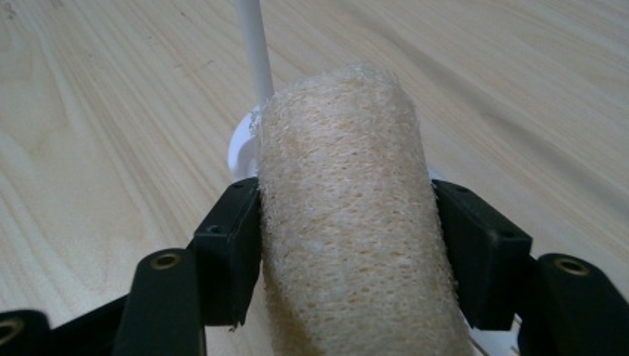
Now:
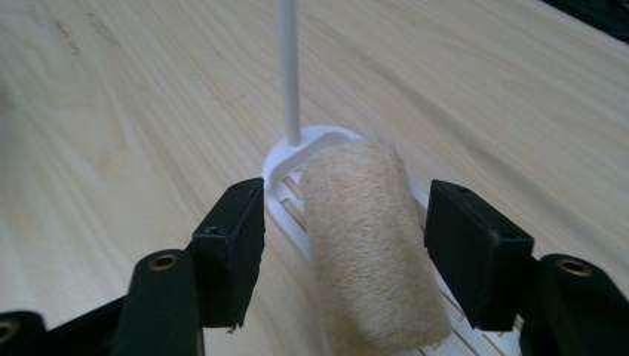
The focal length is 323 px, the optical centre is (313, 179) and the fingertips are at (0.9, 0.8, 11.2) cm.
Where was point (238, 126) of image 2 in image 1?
[204, 97]
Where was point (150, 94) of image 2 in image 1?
[99, 62]
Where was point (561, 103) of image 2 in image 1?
[594, 58]
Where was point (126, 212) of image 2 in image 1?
[65, 204]
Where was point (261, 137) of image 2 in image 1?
[232, 109]
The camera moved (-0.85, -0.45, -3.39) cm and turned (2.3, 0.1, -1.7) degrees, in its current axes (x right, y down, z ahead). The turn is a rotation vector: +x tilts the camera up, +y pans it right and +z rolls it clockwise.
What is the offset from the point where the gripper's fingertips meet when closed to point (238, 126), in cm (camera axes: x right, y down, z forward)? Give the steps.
Match in image 1: (204, 97)
Lens distortion: small
Corrected for the turn = (204, 97) rotated by (-2.3, -0.1, 1.7) degrees = (207, 107)
Disparity in x = 207 - 238 = -31 px
Pixels from centre = 207 - 313 = -106 px
Depth = (focal length × move right - pixels from centre × move ahead) / disparity = (323 × (-0.85) - (-106) × (-3.39)) / (-31) = (-274.55 - 359.34) / (-31) = -633.89 / (-31) = 20.4 cm
Right of the camera = (x - centre x) × depth / focal length = (238 - 313) × 20.4 / 323 = -4.7 cm
Down from the camera = (y - centre y) × depth / focal length = (126 - 179) × 20.4 / 323 = -3.3 cm
From the fingertips = (right, down, depth) - fingertips = (-4.7, -3.3, 20.4) - (0.9, 0.8, 11.2) = (-5.6, -4.1, 9.2) cm
If I closed now, would that point be between the fingertips? no
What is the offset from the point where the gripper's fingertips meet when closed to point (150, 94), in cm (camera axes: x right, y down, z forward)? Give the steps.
Match in image 1: (99, 62)
Lens distortion: small
Corrected for the turn = (99, 62) rotated by (-2.3, -0.1, 1.7) degrees = (105, 70)
Disparity in x = 105 - 150 = -45 px
Pixels from centre = 105 - 313 = -208 px
Depth = (focal length × move right - pixels from centre × move ahead) / disparity = (323 × (-0.85) - (-208) × (-3.39)) / (-45) = (-274.55 - 705.12) / (-45) = -979.67 / (-45) = 21.8 cm
Right of the camera = (x - centre x) × depth / focal length = (150 - 313) × 21.8 / 323 = -11.0 cm
Down from the camera = (y - centre y) × depth / focal length = (94 - 179) × 21.8 / 323 = -5.7 cm
From the fingertips = (right, down, depth) - fingertips = (-11.0, -5.7, 21.8) - (0.9, 0.8, 11.2) = (-11.9, -6.5, 10.6) cm
If I closed now, would that point be between the fingertips? no
